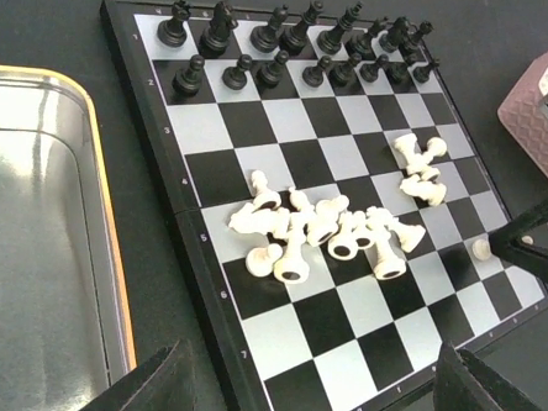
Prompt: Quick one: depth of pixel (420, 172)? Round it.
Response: 35 cm

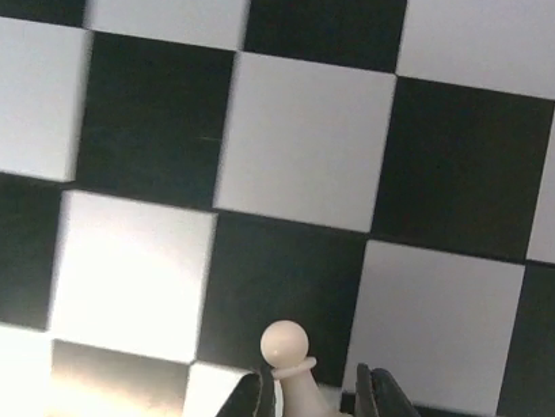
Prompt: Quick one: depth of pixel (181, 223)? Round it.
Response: 11 cm

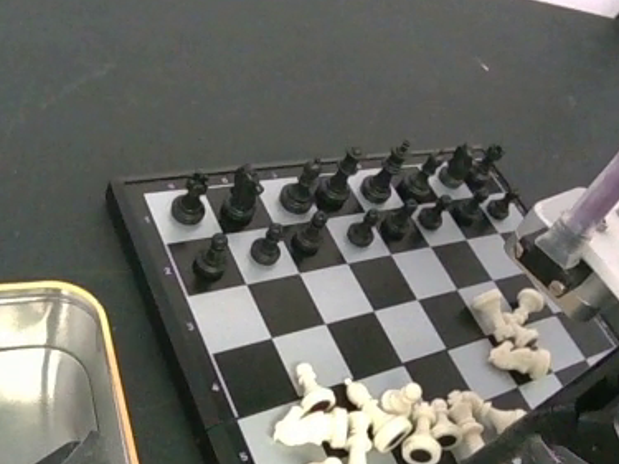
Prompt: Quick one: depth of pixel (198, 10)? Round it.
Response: 49 cm

